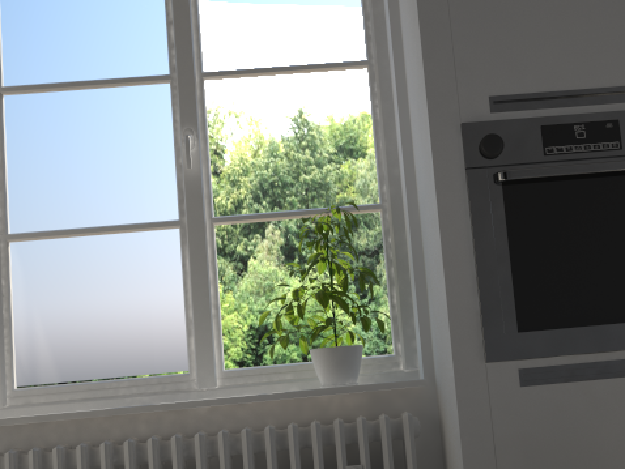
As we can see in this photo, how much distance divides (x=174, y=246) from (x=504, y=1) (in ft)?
4.23

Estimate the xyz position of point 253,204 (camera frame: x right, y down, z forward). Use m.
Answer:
(-0.62, -0.32, 12.17)

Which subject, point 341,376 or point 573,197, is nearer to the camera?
point 573,197

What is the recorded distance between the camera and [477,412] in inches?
112

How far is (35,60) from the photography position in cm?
370

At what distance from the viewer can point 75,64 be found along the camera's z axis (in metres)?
3.69

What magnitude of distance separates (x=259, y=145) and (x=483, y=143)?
9476 millimetres

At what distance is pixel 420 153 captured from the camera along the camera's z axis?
3.23 metres

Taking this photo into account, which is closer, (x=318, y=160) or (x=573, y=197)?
(x=573, y=197)

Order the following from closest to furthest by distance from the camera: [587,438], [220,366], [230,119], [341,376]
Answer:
[587,438] → [341,376] → [220,366] → [230,119]

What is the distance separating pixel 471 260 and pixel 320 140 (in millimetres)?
9665

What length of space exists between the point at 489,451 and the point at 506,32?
3.51 feet

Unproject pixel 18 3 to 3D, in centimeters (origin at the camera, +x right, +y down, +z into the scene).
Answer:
(-93, -73, 372)

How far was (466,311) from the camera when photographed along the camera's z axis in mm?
2872

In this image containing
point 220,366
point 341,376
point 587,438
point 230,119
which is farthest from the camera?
point 230,119

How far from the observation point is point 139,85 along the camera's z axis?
3.68 meters

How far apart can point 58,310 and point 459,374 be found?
1357 millimetres

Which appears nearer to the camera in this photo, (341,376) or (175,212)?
(341,376)

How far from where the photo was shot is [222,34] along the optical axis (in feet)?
40.5

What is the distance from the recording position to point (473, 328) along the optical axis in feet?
9.40

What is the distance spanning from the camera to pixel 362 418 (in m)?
3.20

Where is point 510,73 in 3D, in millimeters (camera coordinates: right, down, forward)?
(511, -415, 2955)

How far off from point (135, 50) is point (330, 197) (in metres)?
8.75
